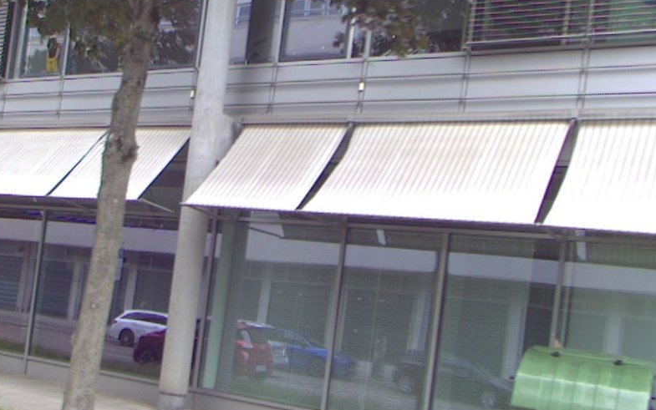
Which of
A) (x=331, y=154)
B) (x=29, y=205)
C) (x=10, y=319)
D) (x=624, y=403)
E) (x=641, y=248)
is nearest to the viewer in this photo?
(x=624, y=403)

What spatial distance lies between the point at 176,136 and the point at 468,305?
15.6ft

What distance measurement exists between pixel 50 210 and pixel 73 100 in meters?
1.79

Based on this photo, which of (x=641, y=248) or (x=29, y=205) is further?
(x=29, y=205)

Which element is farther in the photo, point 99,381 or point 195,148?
point 195,148

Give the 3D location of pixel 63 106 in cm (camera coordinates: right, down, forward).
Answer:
(-444, -159, 1360)

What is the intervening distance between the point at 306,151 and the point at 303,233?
1.66 meters

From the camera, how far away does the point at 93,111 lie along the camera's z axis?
43.4 feet

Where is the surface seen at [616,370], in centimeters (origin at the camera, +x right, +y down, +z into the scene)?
(286, 161, 856)

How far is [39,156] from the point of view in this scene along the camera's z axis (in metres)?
12.7

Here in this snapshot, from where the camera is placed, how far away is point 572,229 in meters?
8.50

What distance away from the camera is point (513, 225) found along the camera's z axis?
8.70 m

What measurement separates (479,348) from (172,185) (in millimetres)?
5608

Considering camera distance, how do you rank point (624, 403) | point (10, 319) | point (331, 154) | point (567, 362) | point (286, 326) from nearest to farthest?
point (624, 403) → point (567, 362) → point (331, 154) → point (286, 326) → point (10, 319)

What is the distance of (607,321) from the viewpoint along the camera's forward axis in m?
9.82

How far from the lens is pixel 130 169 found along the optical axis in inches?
273

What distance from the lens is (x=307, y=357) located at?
37.3 feet

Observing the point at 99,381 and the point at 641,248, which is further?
the point at 641,248

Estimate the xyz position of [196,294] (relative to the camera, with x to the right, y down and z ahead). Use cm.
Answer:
(-180, 118, 1116)

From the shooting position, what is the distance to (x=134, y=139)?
277 inches

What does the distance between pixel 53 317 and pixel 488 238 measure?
623 inches

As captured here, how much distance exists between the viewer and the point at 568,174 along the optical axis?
9.35m

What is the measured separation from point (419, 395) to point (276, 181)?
3194 millimetres
